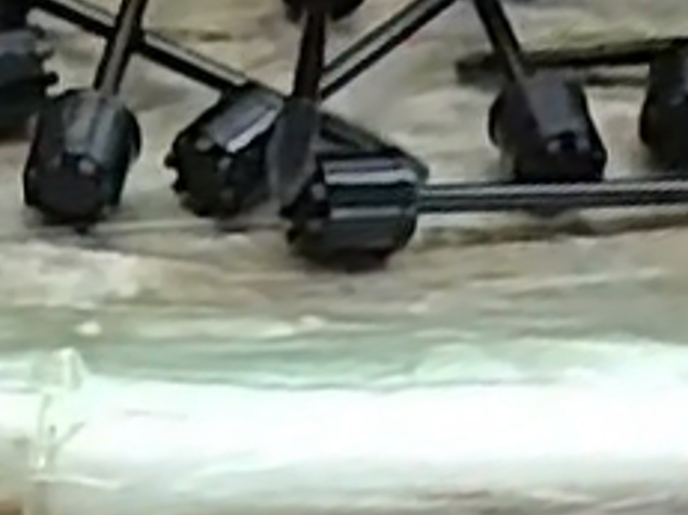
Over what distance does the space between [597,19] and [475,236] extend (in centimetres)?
6.8

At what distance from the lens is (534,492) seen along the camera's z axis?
0.729ft

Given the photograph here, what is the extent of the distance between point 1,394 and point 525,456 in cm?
6.3

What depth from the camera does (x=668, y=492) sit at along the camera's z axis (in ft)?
0.742

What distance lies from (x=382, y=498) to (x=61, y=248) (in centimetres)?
6.4

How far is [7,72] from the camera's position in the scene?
272mm

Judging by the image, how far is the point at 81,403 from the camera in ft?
0.686

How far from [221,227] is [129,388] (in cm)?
5.9

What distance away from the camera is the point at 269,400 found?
0.217 metres

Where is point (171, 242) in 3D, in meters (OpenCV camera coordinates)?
(-0.025, -0.002, 0.263)

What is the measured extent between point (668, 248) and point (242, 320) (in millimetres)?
73

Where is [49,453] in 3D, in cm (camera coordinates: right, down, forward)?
(-3.3, 2.2, 20.6)

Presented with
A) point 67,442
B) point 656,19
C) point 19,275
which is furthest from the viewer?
point 656,19

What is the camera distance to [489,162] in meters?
0.288

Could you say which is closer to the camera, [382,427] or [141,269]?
[382,427]

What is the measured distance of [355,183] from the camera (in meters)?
0.257

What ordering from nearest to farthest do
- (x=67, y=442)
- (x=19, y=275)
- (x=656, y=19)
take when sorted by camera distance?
(x=67, y=442) → (x=19, y=275) → (x=656, y=19)

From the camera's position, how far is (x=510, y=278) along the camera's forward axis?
265mm

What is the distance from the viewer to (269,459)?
21.4cm

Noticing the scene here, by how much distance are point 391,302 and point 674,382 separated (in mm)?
42

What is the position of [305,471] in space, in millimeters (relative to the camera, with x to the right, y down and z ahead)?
(-5, 25, 215)

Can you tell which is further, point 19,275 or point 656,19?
point 656,19

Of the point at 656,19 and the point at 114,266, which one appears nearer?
the point at 114,266
